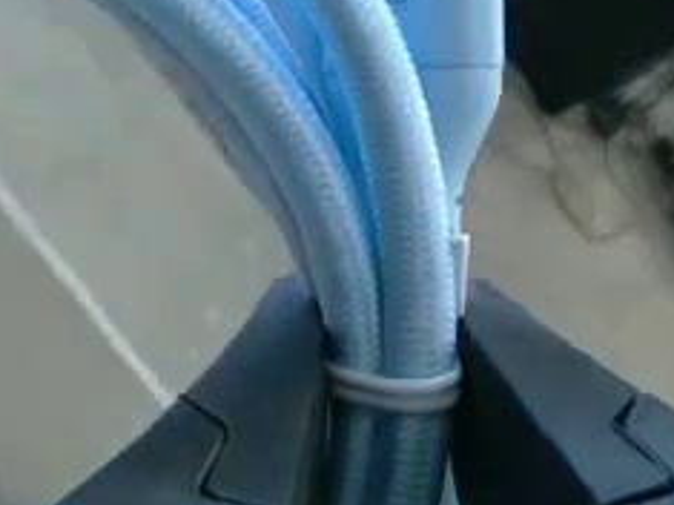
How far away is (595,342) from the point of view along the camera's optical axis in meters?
2.134

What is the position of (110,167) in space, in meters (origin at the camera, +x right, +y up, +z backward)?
(-0.370, 0.139, -1.505)

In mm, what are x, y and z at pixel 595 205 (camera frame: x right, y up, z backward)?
(665, 126, -2420)

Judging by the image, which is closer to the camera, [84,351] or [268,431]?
[268,431]

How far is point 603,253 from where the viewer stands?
2.338 metres

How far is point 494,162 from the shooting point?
7.117 ft

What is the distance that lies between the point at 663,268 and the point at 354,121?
8.518 feet

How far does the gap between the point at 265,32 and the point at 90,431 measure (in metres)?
0.138

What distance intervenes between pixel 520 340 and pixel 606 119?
2635 mm

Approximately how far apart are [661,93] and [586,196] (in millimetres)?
608

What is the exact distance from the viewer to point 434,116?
103mm

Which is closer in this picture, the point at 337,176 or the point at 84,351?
the point at 337,176

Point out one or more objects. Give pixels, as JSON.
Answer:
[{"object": "bundled strands", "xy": [388, 334]}]

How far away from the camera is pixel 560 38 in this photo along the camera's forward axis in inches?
92.31

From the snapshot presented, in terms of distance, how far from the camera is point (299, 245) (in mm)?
90

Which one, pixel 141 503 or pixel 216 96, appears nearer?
pixel 141 503

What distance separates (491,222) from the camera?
2.052 metres

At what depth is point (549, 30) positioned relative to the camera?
7.689 ft
